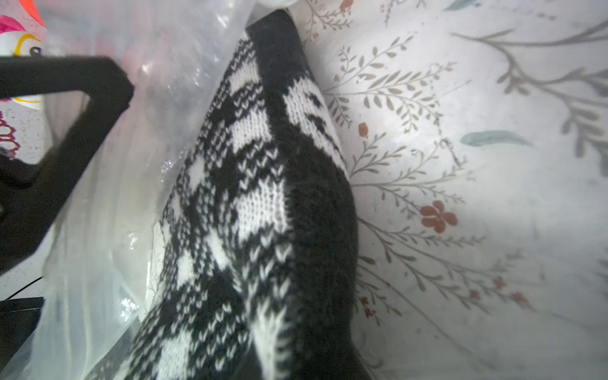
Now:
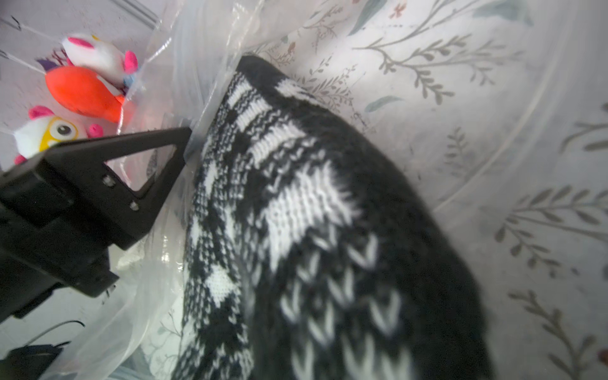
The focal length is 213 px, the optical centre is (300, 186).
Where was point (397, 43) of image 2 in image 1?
[539, 48]
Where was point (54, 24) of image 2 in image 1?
out of view
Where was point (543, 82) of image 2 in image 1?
out of view
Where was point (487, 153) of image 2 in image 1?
out of view
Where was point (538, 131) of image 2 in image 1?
out of view
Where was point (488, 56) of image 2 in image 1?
out of view
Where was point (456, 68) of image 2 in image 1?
out of view
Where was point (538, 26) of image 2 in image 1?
out of view
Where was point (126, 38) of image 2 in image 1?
out of view
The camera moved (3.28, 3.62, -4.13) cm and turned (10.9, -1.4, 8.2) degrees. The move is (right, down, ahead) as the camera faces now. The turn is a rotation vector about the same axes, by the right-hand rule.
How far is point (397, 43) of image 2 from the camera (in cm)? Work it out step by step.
Match in image 1: (539, 48)
Lens distortion: small, but non-square pixels can throw off triangulation
Depth by eye ≈ 13.9 cm
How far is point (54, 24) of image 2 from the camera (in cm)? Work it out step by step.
Match in image 1: out of view, so can't triangulate
Depth by eye ≈ 52.1 cm
